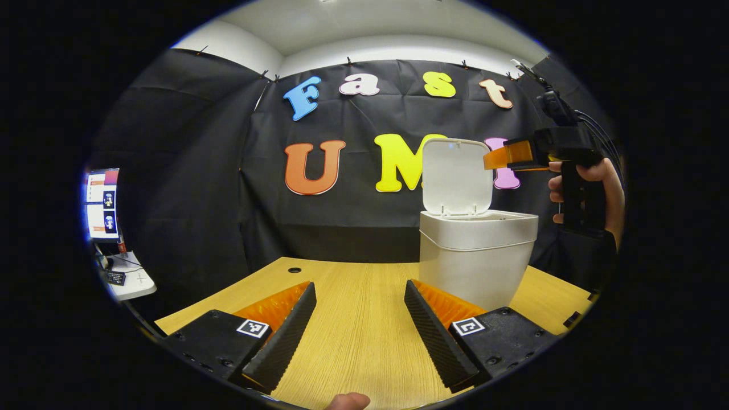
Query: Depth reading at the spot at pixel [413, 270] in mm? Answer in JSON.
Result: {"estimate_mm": 628}
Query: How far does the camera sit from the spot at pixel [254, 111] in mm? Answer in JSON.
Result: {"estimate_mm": 804}
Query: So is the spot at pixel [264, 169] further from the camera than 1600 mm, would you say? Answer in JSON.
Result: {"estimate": false}
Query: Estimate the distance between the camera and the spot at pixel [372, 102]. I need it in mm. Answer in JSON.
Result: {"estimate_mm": 804}
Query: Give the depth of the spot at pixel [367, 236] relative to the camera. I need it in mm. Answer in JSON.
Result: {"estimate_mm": 754}
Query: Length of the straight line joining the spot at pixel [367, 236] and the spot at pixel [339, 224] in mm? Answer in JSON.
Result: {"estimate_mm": 134}
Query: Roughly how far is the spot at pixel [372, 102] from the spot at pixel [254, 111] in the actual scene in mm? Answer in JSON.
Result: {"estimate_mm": 706}
